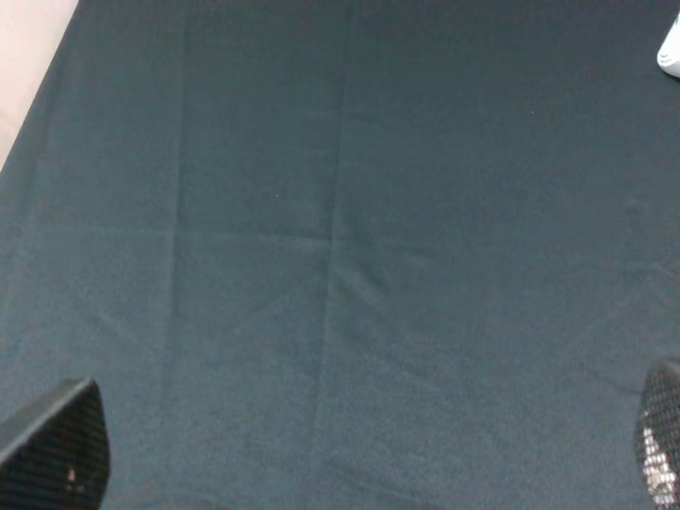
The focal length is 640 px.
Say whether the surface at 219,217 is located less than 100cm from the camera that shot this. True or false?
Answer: True
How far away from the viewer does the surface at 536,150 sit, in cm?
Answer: Looks like 46.9cm.
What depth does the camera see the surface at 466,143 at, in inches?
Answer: The surface at 466,143 sits about 18.6in away.
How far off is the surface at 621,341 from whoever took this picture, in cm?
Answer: I'd estimate 38.9cm.
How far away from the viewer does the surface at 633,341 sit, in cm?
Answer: 38.9cm.
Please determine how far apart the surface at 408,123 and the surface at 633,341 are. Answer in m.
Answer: They're about 0.215m apart.
